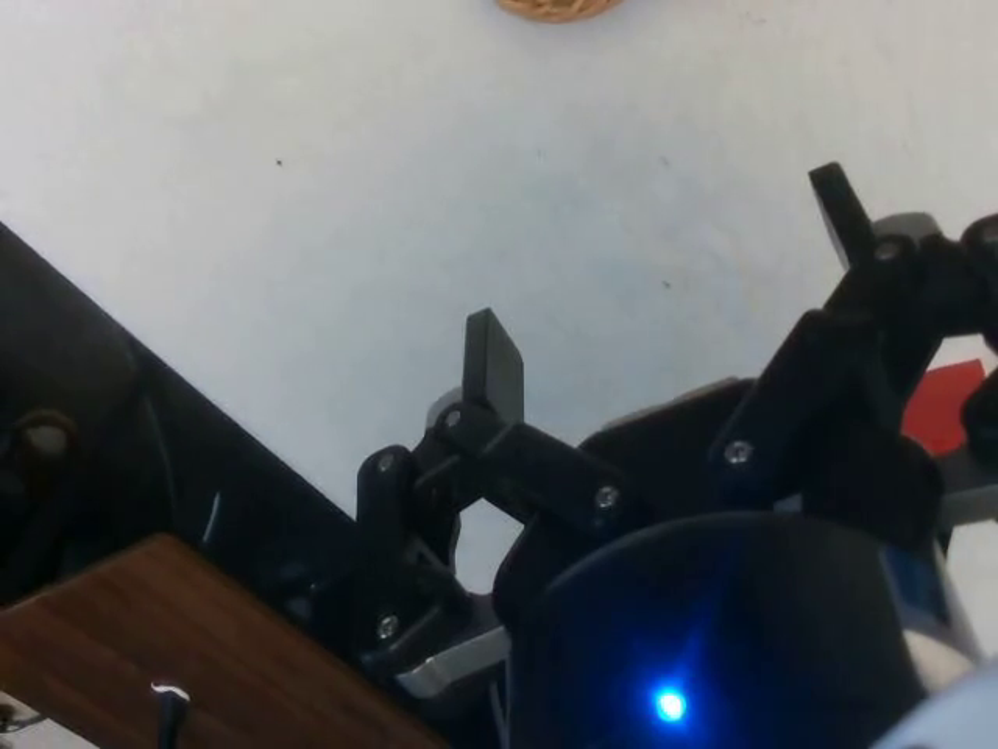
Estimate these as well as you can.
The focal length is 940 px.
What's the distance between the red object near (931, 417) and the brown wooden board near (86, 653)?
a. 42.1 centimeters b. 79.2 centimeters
b
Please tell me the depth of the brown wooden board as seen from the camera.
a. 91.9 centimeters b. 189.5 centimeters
a
